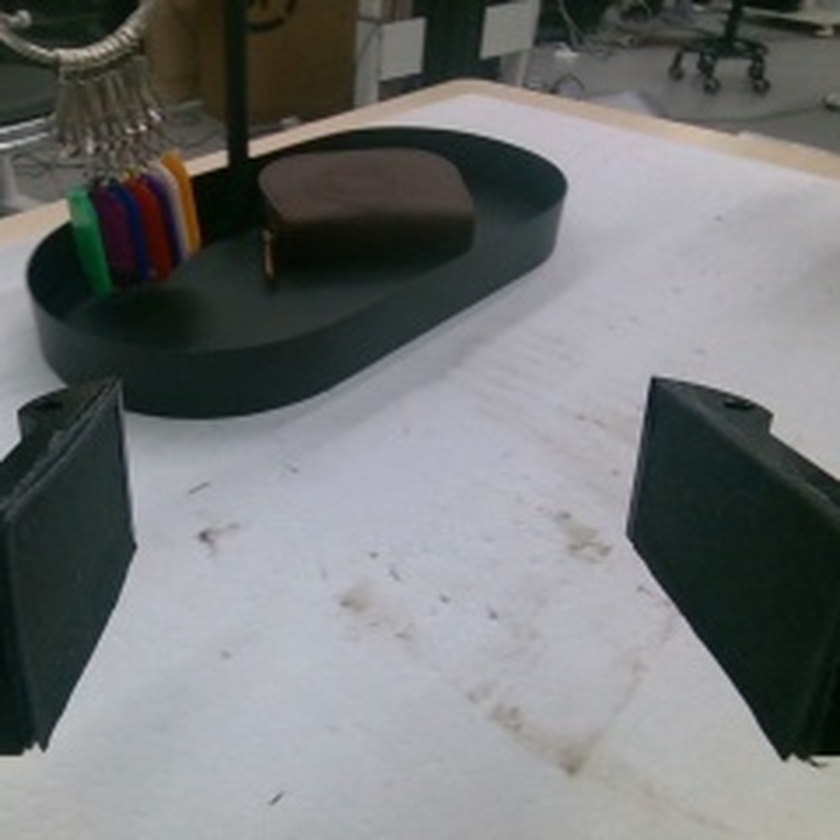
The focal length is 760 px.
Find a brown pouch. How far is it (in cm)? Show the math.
Pixel: (362, 204)
Edges: (267, 217), (465, 193)
Size in pixels = √((465 − 267)² + (217 − 193)²) = 199 px
True size ≈ 10.3 cm
Depth = focal length × true size / size in pixels = 760 × 10.3 / 199 = 39.3 cm
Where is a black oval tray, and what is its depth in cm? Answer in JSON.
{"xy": [225, 323], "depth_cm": 33.9}
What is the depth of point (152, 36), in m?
2.601
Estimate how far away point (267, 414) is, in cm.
28.6
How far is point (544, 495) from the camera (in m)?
0.253
